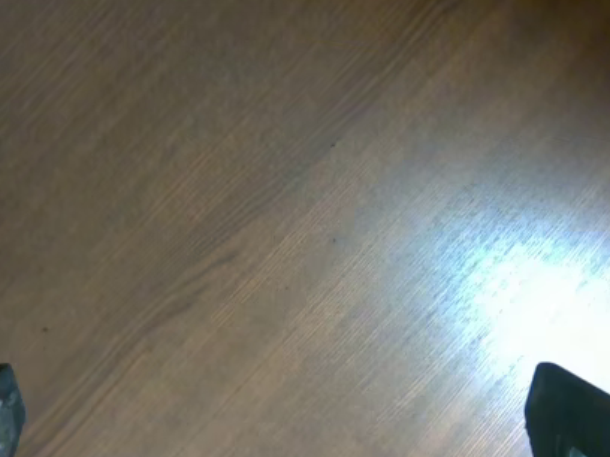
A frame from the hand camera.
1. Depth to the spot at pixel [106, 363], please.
about 36.4 centimetres
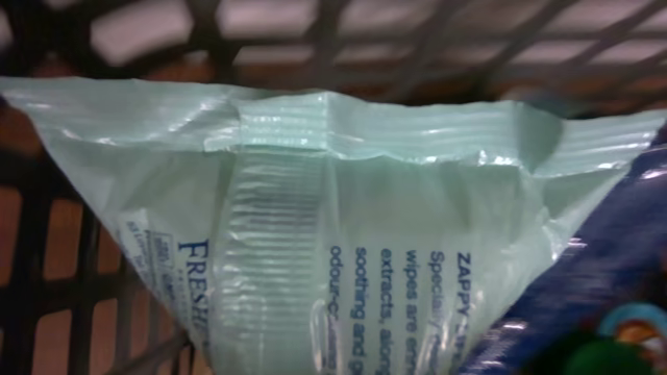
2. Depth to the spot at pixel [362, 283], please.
about 11.8 centimetres
